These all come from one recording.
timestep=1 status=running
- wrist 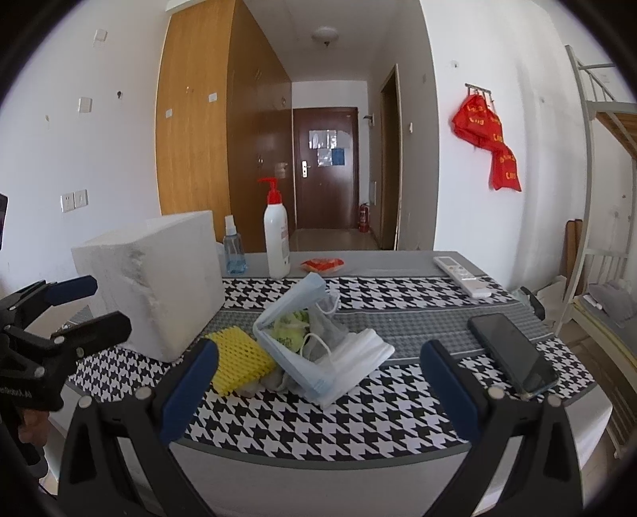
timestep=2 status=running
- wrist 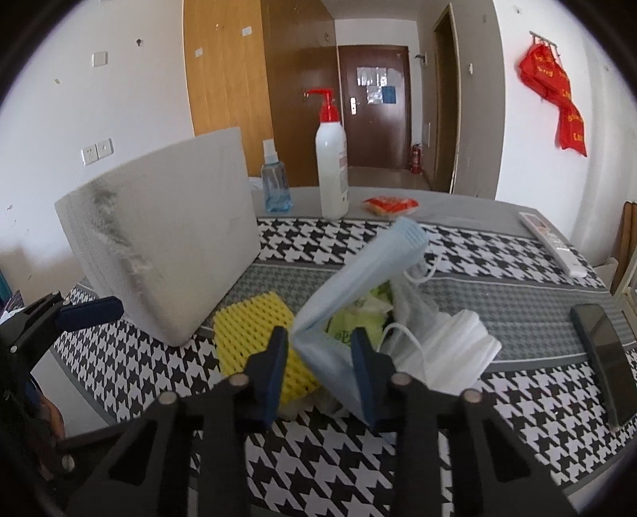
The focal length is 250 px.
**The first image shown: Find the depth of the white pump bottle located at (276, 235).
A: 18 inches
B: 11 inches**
A

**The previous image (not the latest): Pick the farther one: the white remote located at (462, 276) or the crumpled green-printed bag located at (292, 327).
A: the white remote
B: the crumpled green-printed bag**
A

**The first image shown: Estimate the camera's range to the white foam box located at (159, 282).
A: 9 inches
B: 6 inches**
A

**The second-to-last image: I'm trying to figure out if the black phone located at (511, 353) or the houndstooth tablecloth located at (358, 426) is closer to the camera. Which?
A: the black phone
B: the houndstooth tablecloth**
B

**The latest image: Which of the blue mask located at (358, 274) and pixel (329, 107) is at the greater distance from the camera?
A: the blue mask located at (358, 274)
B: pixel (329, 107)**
B

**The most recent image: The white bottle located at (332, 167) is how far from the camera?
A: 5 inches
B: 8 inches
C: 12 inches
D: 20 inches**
C

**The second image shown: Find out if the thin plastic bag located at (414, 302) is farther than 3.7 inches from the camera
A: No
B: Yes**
B

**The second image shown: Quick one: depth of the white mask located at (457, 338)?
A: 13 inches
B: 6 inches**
B

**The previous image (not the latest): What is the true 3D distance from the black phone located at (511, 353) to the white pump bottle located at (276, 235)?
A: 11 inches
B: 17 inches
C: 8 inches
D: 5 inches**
B

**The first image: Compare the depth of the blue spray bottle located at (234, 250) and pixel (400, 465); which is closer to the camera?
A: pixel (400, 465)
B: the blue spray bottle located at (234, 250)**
A

